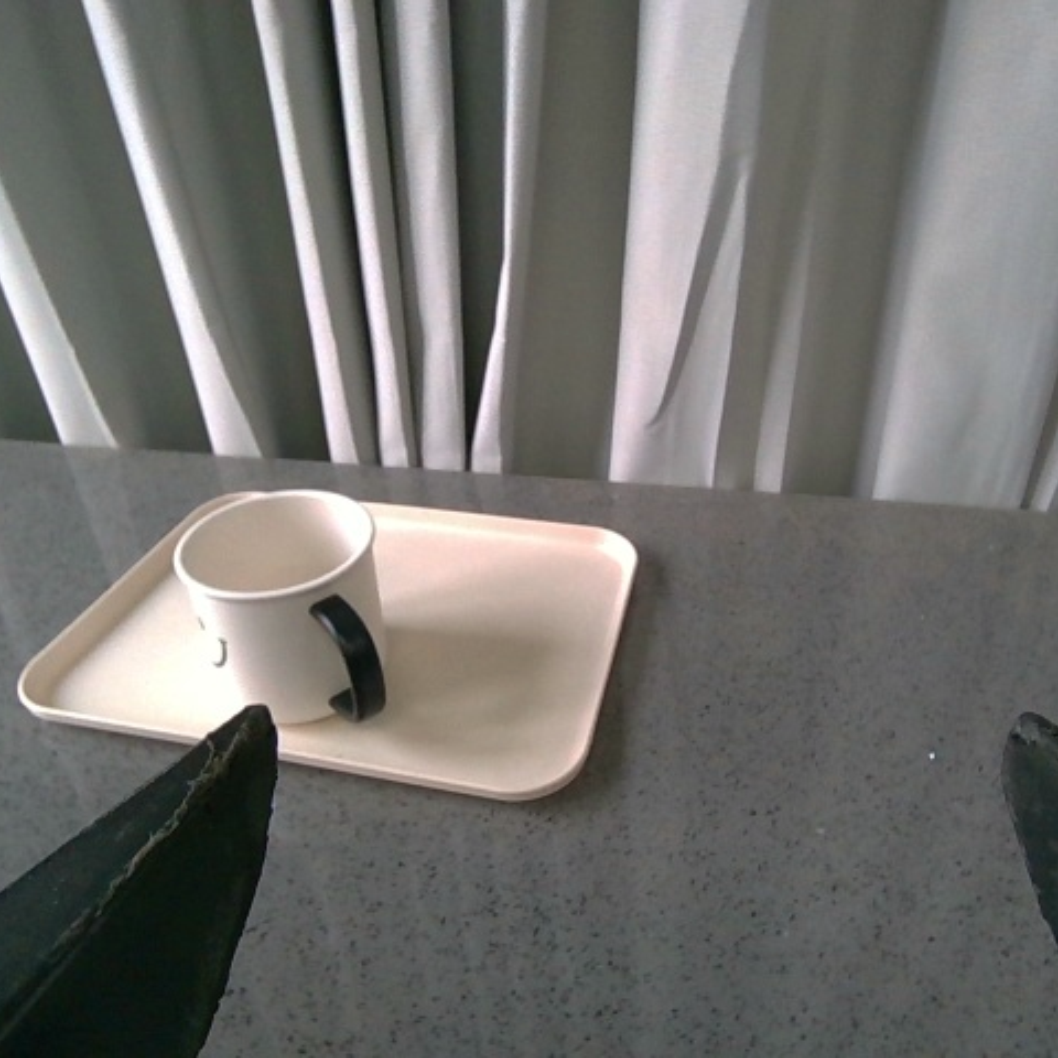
Input: Looking at this photo, what's the depth of the mug at (276, 571) (inches)? Digits only.
Output: 18.0
Input: Report the longest visible dimension of the mug at (276, 571). Answer in inches. Digits only.
Output: 4.6
Input: Edge to edge, how wide is the mug at (276, 571) (inches)? Digits only.
Output: 3.2
